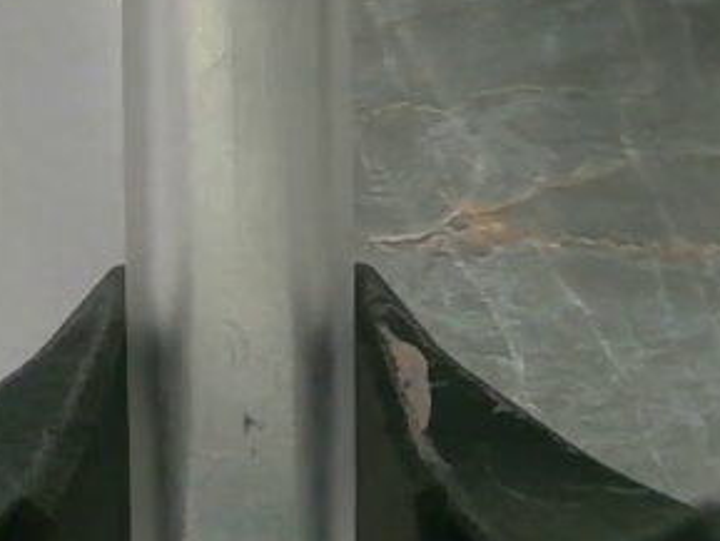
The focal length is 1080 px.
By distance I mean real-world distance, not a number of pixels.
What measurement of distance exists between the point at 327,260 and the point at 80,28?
0.195 metres

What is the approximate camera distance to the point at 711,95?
0.534ft

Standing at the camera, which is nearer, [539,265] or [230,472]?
[230,472]

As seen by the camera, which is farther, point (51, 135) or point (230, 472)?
point (51, 135)

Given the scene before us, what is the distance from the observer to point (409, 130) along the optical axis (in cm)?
19.9

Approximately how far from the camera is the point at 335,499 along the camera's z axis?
0.120 metres

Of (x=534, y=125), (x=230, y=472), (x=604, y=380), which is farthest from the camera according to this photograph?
(x=604, y=380)

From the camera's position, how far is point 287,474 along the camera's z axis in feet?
0.385

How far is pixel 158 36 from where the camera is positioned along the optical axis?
114 millimetres

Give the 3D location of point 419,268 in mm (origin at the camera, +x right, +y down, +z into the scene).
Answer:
(11, -1, 218)

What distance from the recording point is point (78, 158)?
30.0 cm

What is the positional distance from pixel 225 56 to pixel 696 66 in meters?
0.080

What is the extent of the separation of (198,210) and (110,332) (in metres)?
0.016

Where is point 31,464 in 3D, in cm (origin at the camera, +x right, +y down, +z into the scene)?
(-2.5, 1.5, 8.2)

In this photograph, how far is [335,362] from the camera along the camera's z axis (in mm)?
120

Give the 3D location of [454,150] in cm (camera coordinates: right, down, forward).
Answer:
(1.7, -2.2, 19.6)

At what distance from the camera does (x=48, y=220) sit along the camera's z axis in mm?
298

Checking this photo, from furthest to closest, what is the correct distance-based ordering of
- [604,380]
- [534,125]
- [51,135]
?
1. [51,135]
2. [604,380]
3. [534,125]

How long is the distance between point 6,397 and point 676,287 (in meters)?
0.122

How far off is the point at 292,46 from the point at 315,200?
0.017 m

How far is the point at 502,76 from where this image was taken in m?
0.182
